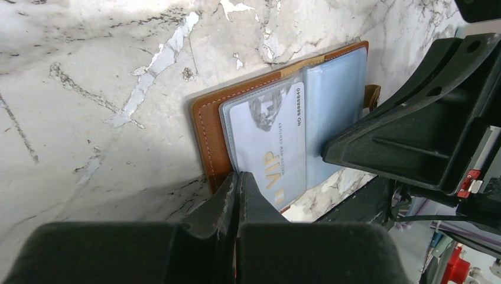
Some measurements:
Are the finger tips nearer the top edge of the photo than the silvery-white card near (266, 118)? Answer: No.
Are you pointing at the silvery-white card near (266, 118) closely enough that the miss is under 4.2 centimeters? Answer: yes
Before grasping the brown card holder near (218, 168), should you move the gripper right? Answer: no
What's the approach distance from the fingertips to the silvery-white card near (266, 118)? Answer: The silvery-white card near (266, 118) is 25 millimeters ahead.
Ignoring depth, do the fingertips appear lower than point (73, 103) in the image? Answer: Yes.
